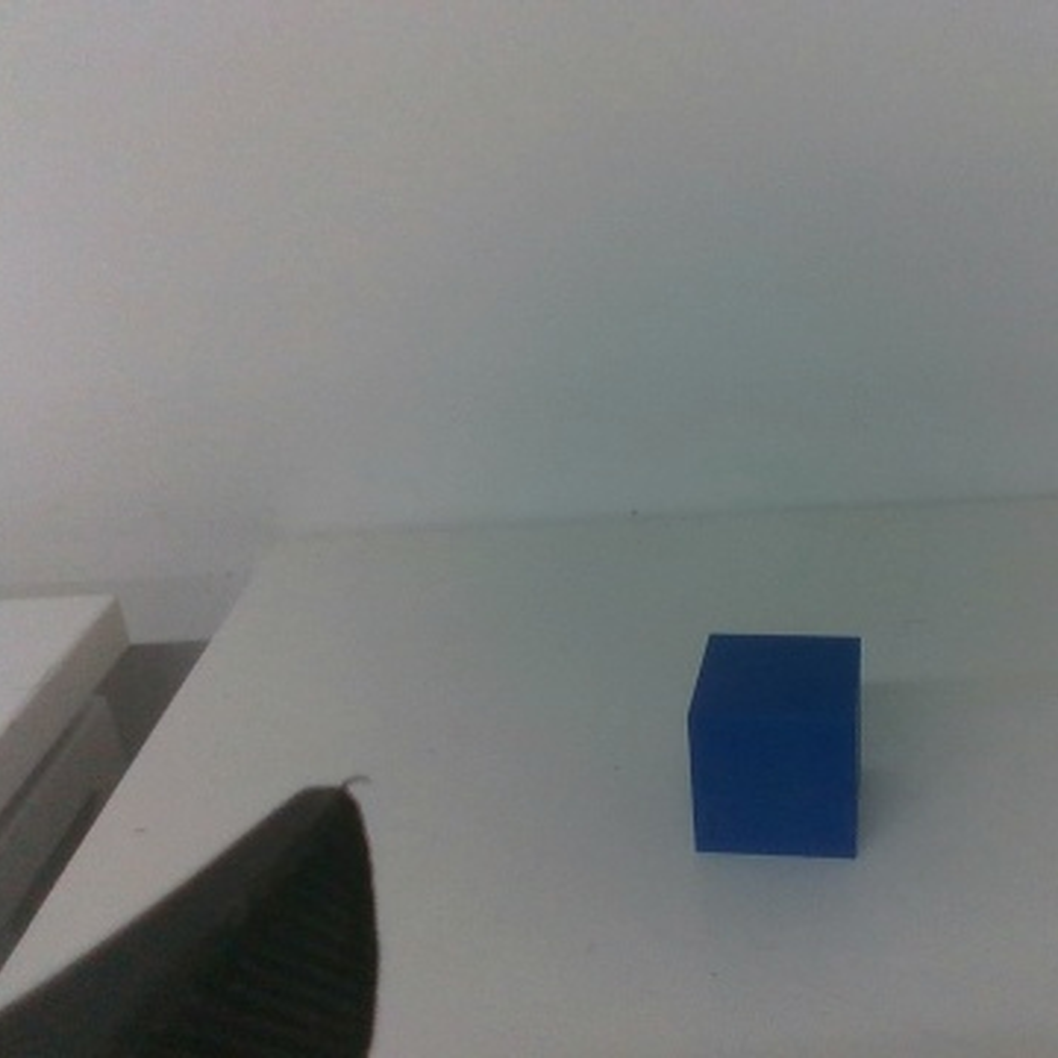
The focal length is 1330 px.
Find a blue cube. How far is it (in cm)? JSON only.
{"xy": [774, 747], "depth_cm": 39.6}
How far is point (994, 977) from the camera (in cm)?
36.5
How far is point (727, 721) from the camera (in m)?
0.393
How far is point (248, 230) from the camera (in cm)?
57.7
